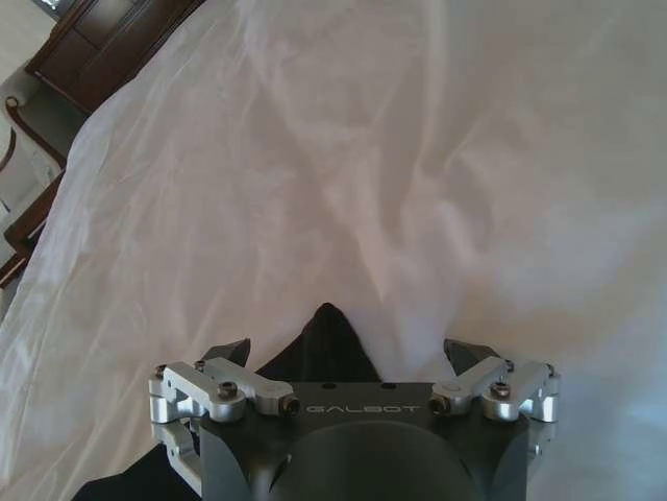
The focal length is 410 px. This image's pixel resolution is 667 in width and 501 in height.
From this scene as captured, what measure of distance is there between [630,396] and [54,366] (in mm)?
505

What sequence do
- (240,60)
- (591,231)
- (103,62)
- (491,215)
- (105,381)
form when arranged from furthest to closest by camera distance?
(103,62) > (240,60) > (105,381) > (491,215) > (591,231)

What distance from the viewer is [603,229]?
0.17 metres

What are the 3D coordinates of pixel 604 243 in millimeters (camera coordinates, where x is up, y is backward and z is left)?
(4, -171, -117)

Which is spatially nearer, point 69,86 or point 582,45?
point 582,45

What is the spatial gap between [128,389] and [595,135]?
383 mm

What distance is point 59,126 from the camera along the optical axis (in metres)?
2.59

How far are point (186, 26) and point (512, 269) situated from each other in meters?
1.18

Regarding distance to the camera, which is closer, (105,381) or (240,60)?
(105,381)

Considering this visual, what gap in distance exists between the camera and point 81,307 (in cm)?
48.3

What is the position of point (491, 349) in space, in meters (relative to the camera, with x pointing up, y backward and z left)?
(-0.039, -0.169, -0.067)

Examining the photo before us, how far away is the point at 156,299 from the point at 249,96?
283 millimetres

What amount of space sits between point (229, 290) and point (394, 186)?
0.527 ft

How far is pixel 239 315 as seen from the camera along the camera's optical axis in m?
0.32

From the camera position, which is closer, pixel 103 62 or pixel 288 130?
pixel 288 130

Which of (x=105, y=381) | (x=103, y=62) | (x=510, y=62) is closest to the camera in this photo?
(x=510, y=62)

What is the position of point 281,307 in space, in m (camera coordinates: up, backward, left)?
(-0.038, -0.293, 0.034)

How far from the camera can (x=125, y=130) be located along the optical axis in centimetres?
84.8

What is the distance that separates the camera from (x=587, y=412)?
0.496 feet

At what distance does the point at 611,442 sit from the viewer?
0.471 feet

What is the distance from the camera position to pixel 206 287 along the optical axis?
1.192ft

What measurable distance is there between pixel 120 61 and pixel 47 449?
2691 mm

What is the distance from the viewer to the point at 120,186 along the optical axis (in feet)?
2.18
